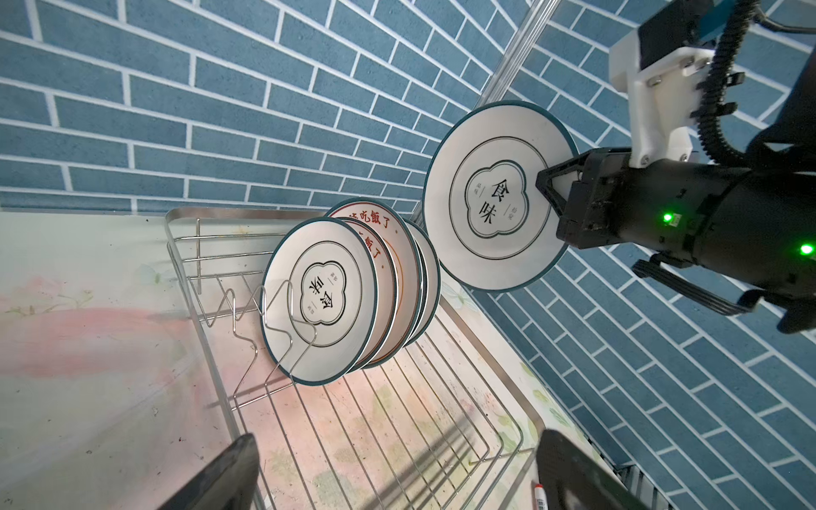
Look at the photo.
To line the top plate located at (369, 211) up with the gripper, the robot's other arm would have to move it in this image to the right.
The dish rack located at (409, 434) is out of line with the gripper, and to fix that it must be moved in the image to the left.
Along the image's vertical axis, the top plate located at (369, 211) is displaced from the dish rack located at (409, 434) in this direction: up.
